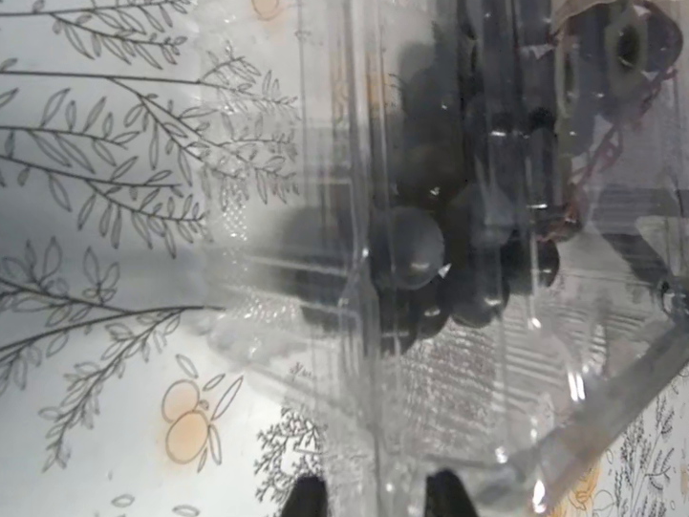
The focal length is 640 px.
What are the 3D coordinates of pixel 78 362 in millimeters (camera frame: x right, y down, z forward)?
(-49, 17, 127)

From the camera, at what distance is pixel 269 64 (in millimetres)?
155

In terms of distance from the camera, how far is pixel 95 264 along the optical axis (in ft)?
0.418

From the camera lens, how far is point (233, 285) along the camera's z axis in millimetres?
152

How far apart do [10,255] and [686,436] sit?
0.418m

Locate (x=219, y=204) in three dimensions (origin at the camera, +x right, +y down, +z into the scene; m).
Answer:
(-0.028, -0.012, 0.147)

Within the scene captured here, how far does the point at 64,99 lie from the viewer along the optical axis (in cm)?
12.0

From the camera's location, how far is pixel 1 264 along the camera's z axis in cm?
11.5

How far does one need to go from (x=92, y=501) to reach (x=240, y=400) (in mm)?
36

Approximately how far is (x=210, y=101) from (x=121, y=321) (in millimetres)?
47

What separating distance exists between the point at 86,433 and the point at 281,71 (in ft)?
0.280

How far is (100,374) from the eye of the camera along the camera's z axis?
13.1 cm

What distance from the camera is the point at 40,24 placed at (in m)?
0.115

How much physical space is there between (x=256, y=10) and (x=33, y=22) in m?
0.053

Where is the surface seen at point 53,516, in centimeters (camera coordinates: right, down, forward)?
(-5.2, 4.2, 12.7)

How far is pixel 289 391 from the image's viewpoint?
6.58 inches

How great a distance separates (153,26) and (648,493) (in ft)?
1.143

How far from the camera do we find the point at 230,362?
0.153 meters
